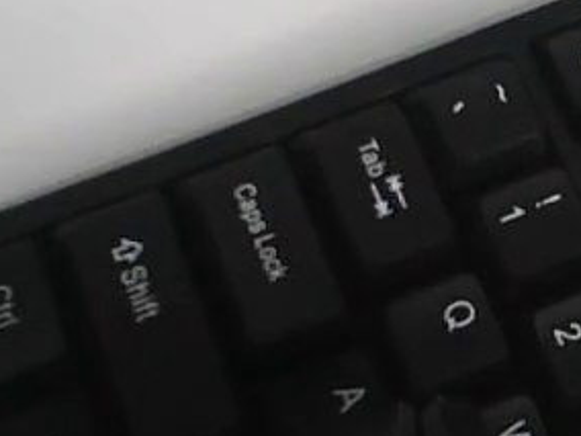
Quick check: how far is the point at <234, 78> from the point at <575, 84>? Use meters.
0.059 m
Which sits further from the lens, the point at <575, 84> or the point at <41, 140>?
The point at <41, 140>
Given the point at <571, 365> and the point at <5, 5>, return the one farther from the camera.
The point at <5, 5>
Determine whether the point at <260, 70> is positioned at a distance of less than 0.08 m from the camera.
No
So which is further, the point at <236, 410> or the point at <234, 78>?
The point at <234, 78>
